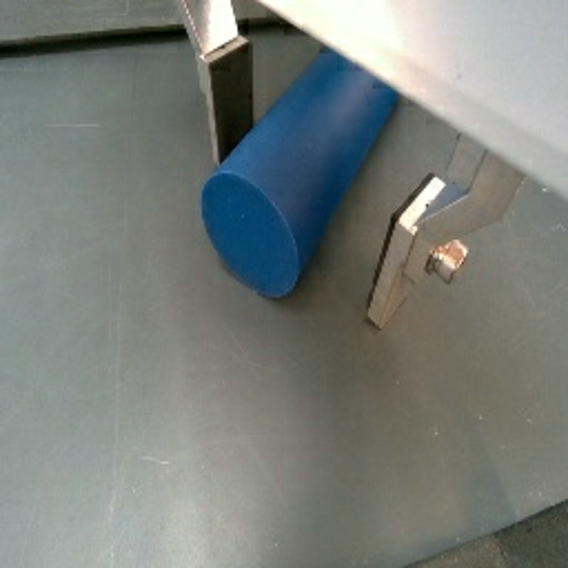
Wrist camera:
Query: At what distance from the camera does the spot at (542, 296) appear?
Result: 0.137 m.
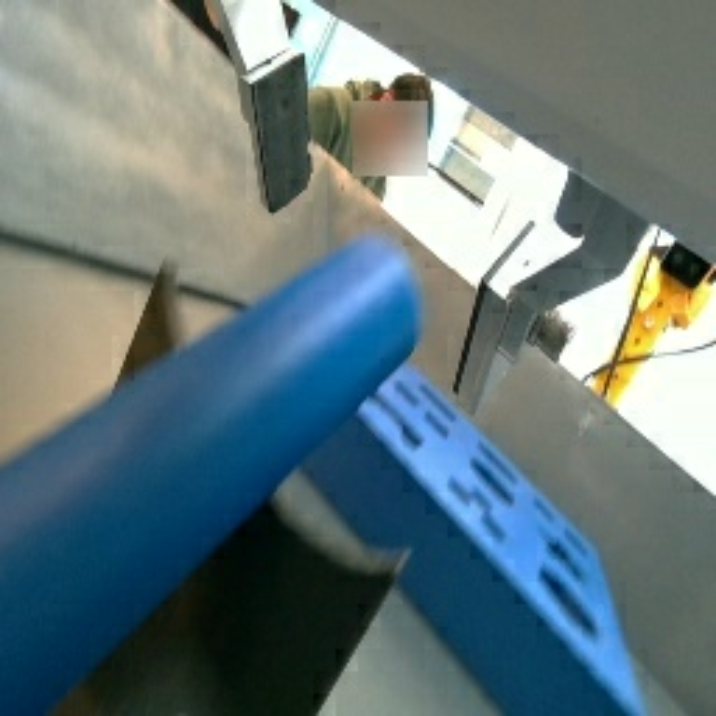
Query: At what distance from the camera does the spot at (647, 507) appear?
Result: 0.454 m.
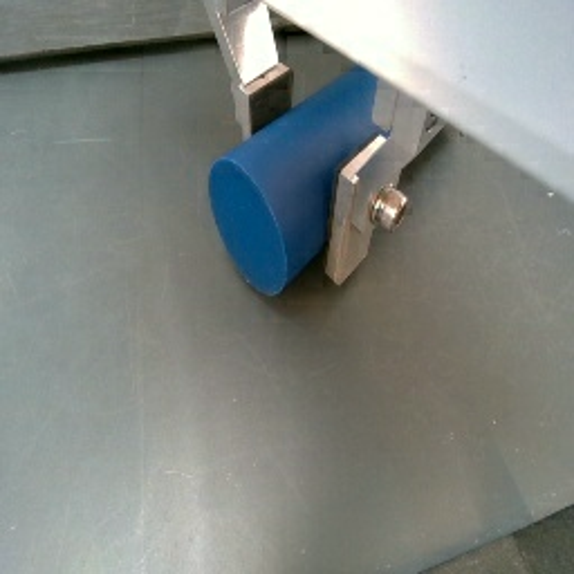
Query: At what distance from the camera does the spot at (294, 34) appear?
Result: 0.253 m.
